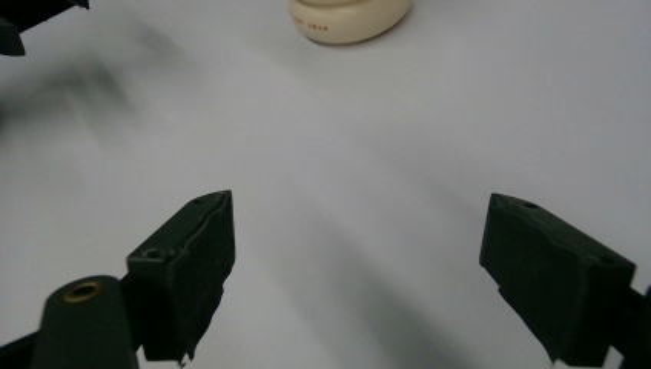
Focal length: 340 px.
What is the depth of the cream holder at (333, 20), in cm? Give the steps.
Real size ≈ 8.0 cm
Edges: (295, 22), (396, 22)
Apparent size = 396 − 295 = 101 px
Depth = focal length × real size ÷ apparent size = 340 × 8.0 ÷ 101 = 26.9 cm
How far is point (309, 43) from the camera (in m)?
0.278
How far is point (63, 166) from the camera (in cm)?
26.8
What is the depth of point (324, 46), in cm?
27.0
